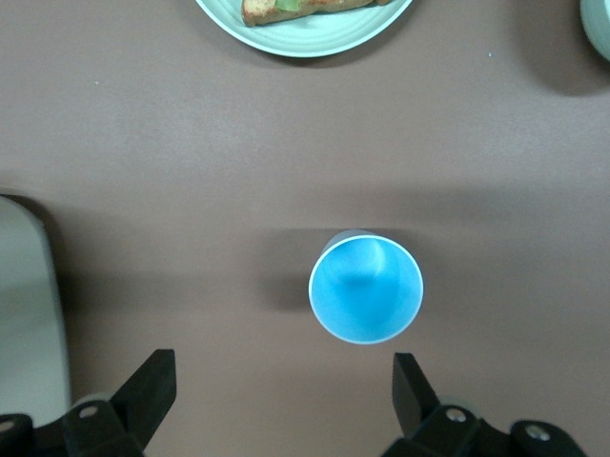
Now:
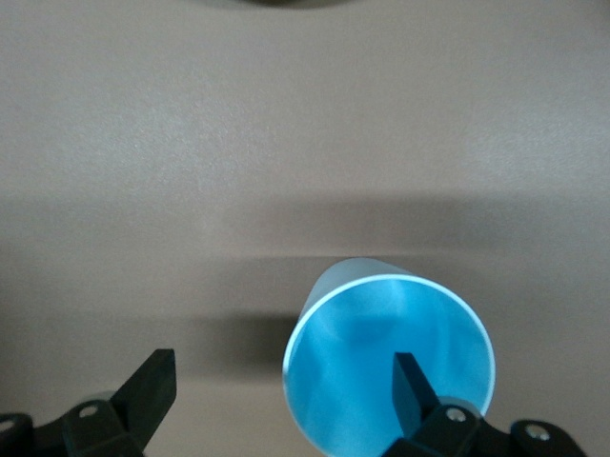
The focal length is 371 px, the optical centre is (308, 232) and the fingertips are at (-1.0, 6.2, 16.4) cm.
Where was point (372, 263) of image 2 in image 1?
[363, 232]
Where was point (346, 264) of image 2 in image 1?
[346, 232]
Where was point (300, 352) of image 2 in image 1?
[316, 287]
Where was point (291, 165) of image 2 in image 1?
[311, 169]
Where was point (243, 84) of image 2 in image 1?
[281, 116]
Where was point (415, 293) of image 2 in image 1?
[388, 250]
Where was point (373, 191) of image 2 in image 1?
[367, 184]
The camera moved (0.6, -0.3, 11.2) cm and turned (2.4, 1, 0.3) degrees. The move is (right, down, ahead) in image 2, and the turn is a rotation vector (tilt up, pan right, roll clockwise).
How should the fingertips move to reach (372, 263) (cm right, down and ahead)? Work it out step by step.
Match in image 1: (363, 232)
Lens distortion: small
With the camera's turn undone = (363, 232) rotated by (-2.4, -1, -0.3) degrees = (356, 247)
Parallax in x = 356 - 372 = -16 px
Pixels from centre = 356 - 308 = 48 px
Depth = (focal length · move right - pixels from centre · move ahead) / parallax = (371 · 0.6 - 48 · 11.2) / (-16) = (222.6 - 537.6) / (-16) = -315 / (-16) = 19.7 cm
Right of the camera = (x - centre x) · depth / focal length = (372 - 308) · 19.7 / 371 = 3.4 cm
Down from the camera = (y - centre y) · depth / focal length = (263 - 232) · 19.7 / 371 = 1.6 cm
From the fingertips = (right, down, depth) - fingertips = (3.4, 1.6, 19.7) - (-1.0, 6.2, 16.4) = (4.4, -4.6, 3.3) cm
Would closing now pinch that exact spot? no
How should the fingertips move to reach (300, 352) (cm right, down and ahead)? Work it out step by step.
Match in image 1: (316, 287)
Lens distortion: small
With the camera's turn undone = (316, 287) rotated by (-2.4, -1, -0.3) degrees = (310, 303)
Parallax in y = 303 - 352 = -49 px
Pixels from centre = 303 - 232 = 71 px
Depth = (focal length · move down - pixels from centre · move ahead) / parallax = (371 · (-0.3) - 71 · 11.2) / (-49) = (-111.3 - 795.2) / (-49) = -906.5 / (-49) = 18.5 cm
Right of the camera = (x - centre x) · depth / focal length = (300 - 308) · 18.5 / 371 = -0.4 cm
Down from the camera = (y - centre y) · depth / focal length = (352 - 232) · 18.5 / 371 = 6.0 cm
From the fingertips = (right, down, depth) - fingertips = (-0.4, 6.0, 18.5) - (-1.0, 6.2, 16.4) = (0.6, -0.2, 2.1) cm
Would closing now pinch that exact spot? no
